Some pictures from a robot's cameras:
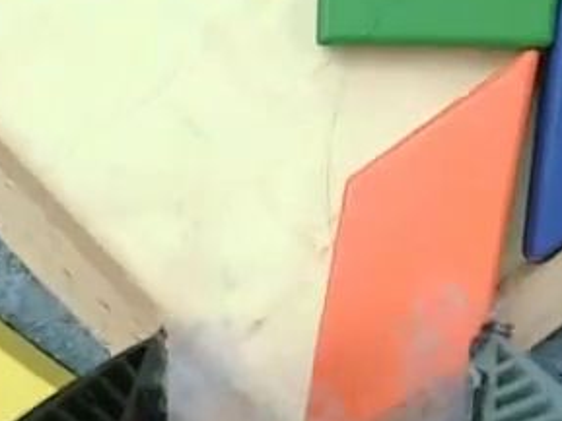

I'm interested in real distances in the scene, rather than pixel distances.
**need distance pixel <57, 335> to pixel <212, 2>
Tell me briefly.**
About 66 mm.

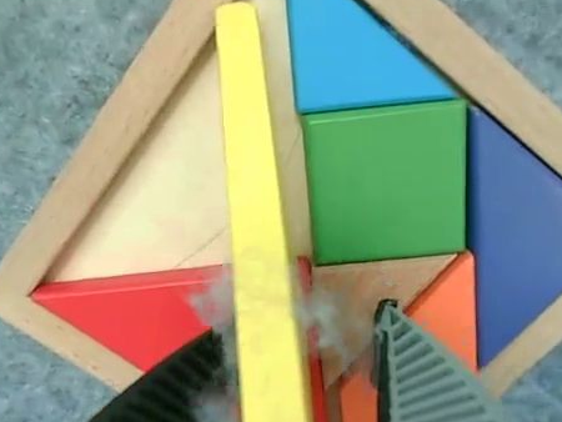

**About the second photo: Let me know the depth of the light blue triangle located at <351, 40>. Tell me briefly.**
Close to 111 mm.

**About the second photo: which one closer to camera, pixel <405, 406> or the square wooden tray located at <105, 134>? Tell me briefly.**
Closer: pixel <405, 406>

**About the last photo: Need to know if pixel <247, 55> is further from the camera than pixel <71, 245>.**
No.

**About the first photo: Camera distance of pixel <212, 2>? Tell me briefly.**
138 mm.

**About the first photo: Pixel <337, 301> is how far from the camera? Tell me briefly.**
141 mm.

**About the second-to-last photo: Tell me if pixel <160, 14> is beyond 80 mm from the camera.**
Yes.

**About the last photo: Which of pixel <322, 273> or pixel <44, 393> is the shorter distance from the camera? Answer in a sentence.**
It's pixel <322, 273>.

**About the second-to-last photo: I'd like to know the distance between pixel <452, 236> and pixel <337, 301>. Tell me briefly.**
Somewhere around 21 mm.

